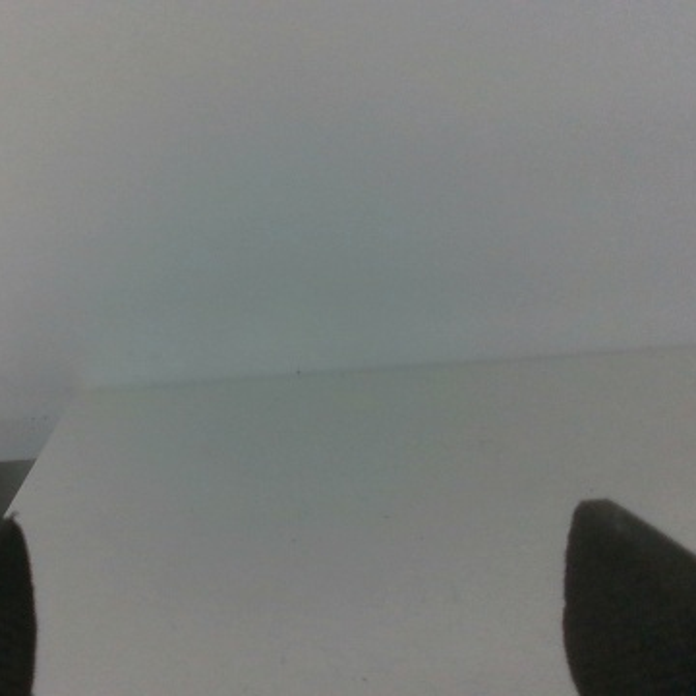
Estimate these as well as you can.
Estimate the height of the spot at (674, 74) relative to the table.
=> ~0.190m
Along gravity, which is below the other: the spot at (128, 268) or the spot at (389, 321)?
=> the spot at (389, 321)
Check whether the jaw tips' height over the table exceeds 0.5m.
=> no
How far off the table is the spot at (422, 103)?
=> ~0.189m
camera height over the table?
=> ~0.271m
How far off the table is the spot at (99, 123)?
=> ~0.199m
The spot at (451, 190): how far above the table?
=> ~0.129m
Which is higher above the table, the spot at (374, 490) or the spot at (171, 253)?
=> the spot at (171, 253)
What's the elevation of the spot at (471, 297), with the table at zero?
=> ~0.049m
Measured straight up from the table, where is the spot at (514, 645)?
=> ~0.000m
